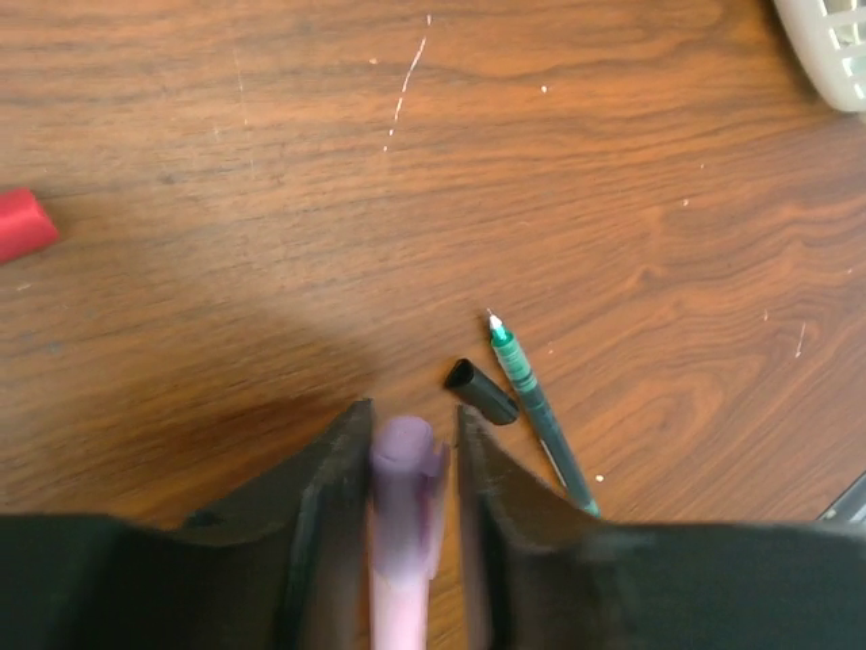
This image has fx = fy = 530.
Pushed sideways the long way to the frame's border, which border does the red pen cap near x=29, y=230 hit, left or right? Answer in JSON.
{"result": "right"}
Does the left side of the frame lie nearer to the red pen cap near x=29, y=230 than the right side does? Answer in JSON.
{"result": "yes"}
